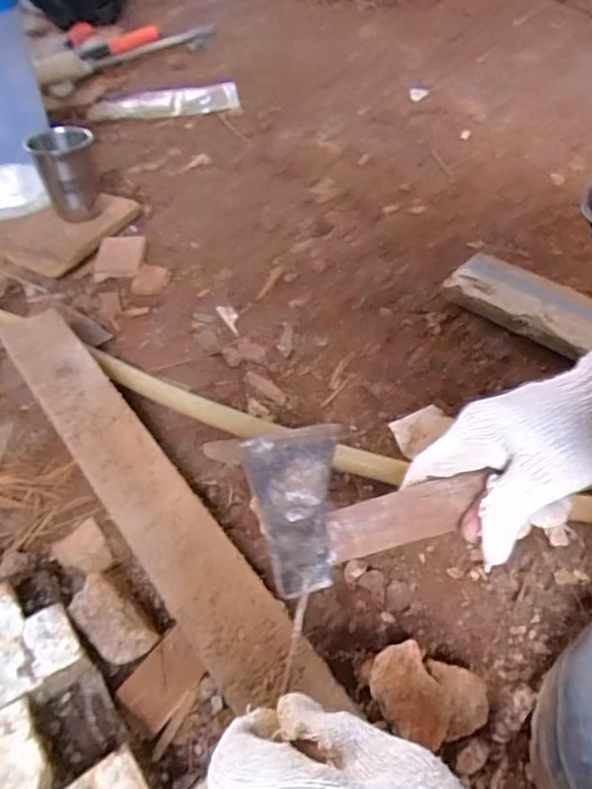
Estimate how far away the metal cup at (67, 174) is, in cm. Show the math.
Edges: (52, 127), (95, 217)
True size ≈ 12.2 cm
Size in the image = √((95 - 52)² + (217 - 127)²) = 100 px
Focal length ≈ 560 px
Distance = focal length · true size / size in the image = 560 · 12.2 / 100 = 68.3 cm
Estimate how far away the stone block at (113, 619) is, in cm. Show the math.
Edges: (84, 579), (147, 653)
True size ≈ 6.4 cm
Size in the image = √((147 - 84)² + (653 - 579)²) = 97 px
Distance = focal length · true size / size in the image = 560 · 6.4 / 97 = 36.9 cm
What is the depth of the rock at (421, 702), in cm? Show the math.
Edges: (373, 660), (487, 722)
True size ≈ 8.0 cm
Size in the image = √((487 - 373)² + (722 - 660)²) = 130 px
Distance = focal length · true size / size in the image = 560 · 8.0 / 130 = 34.5 cm
